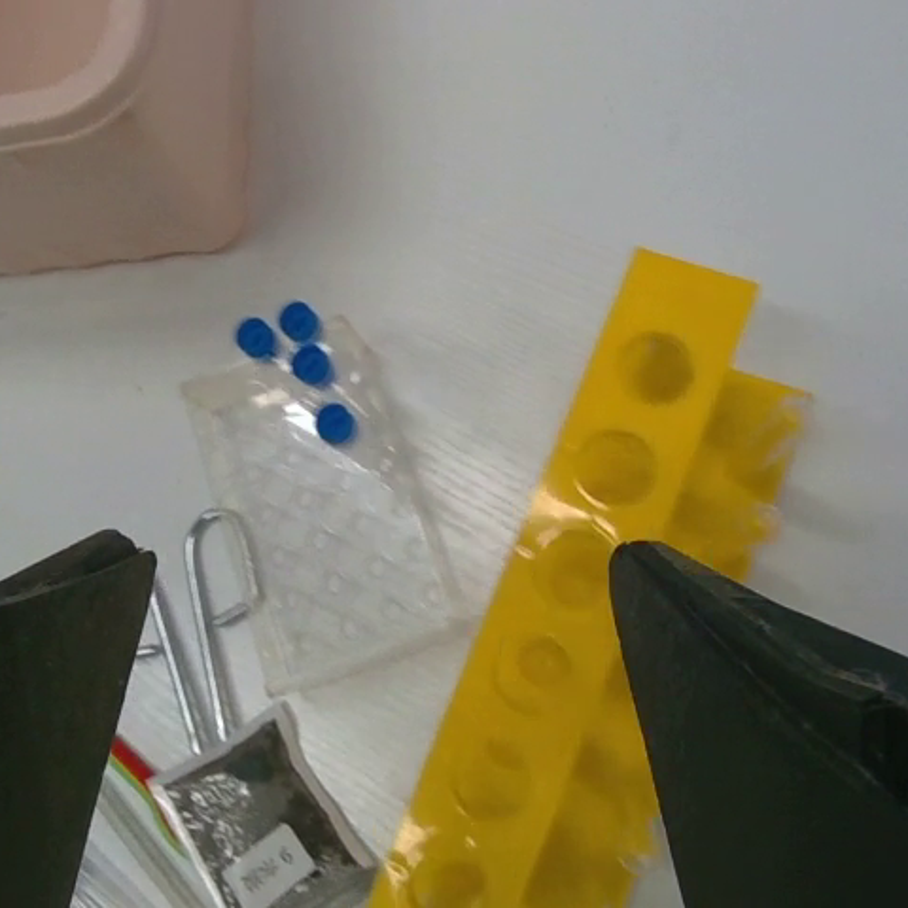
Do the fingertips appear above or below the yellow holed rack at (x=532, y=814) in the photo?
The fingertips appear above the yellow holed rack at (x=532, y=814) in the photo.

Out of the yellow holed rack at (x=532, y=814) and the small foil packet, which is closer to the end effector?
Closest is the yellow holed rack.

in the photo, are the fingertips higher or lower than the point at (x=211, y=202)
In the photo, the fingertips appear lower than the point at (x=211, y=202).

